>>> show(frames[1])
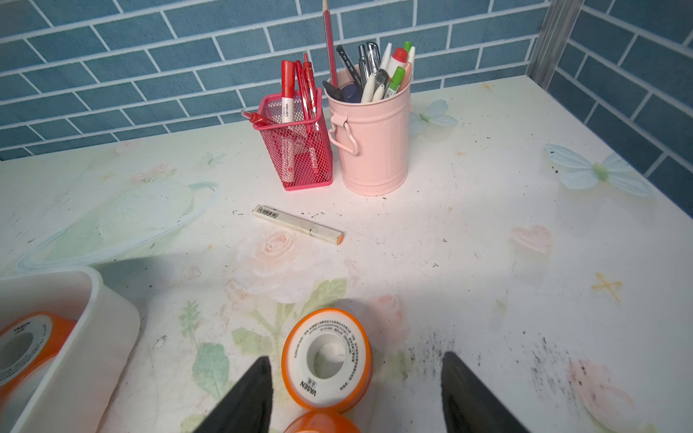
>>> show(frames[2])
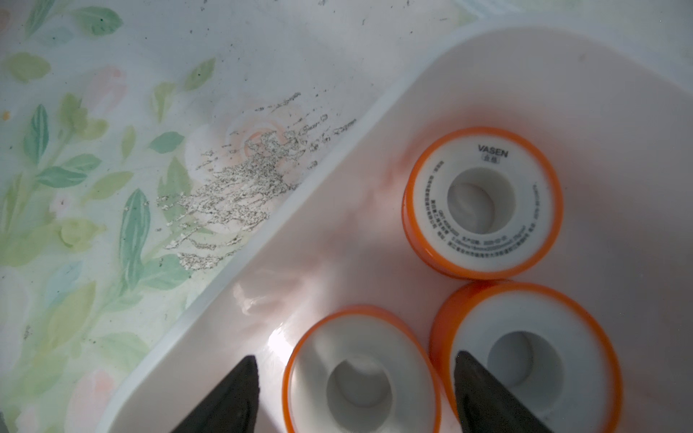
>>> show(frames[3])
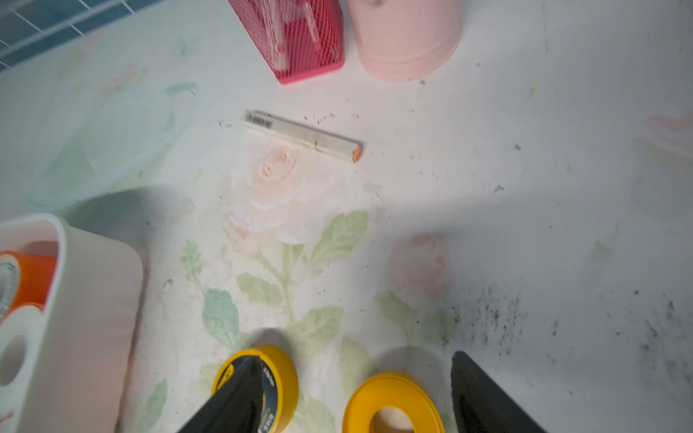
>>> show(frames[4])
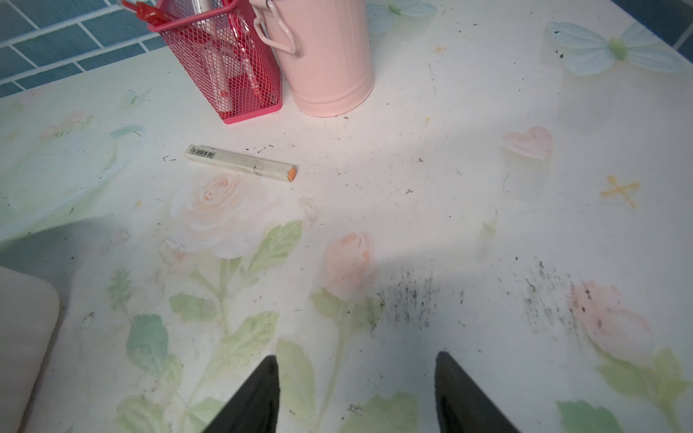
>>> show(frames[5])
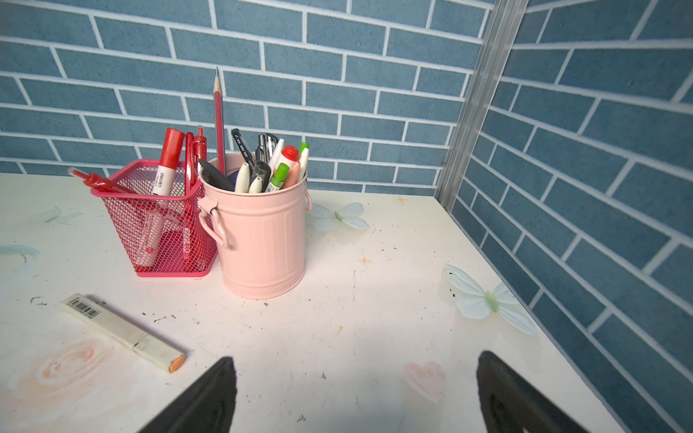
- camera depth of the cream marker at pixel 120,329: 209 mm
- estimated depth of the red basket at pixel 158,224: 238 mm
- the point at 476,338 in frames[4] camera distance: 151 mm
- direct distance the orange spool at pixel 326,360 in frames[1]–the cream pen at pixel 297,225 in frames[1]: 149 mm
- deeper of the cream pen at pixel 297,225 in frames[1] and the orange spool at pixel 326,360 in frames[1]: the cream pen
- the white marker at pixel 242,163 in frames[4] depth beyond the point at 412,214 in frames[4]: 47 mm
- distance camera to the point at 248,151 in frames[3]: 241 mm
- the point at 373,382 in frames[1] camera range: 202 mm
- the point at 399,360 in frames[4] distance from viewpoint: 153 mm
